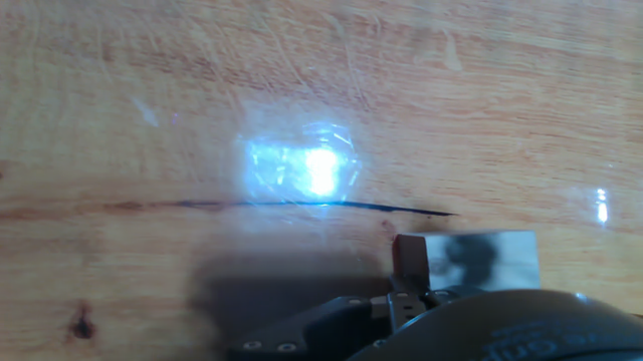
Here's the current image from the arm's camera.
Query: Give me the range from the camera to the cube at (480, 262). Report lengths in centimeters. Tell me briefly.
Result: The cube at (480, 262) sits about 17.6 cm away.
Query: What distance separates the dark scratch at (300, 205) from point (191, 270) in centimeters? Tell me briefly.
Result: About 6.5 cm, straight-line.
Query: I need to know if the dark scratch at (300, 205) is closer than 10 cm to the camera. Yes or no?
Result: No.
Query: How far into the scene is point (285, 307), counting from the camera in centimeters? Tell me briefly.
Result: Looks like 23.6 cm.
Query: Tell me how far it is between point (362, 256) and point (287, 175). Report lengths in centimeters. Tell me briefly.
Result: Straight line: 5.9 cm.
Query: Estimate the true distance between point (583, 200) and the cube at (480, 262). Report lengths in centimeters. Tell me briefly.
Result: Roughly 12.2 cm.
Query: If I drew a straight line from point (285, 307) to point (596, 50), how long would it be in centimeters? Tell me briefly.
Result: 23.2 cm or so.
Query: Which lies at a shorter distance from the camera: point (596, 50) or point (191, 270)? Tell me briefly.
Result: The closer one is point (191, 270).
